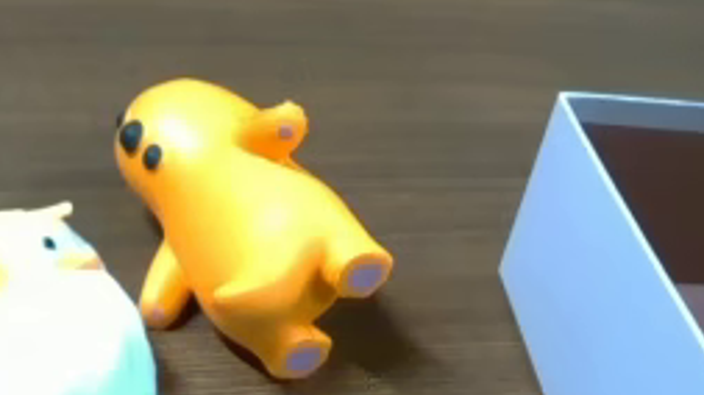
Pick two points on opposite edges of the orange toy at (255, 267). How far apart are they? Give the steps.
Real span ~ 13.0 cm
Edge pixels: (148, 90), (316, 368)
Apparent span = sqrt((316 - 148)**2 + (368 - 90)**2) = 325 px
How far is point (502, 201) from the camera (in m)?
0.442
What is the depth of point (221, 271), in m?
0.314
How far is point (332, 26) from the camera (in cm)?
58.1
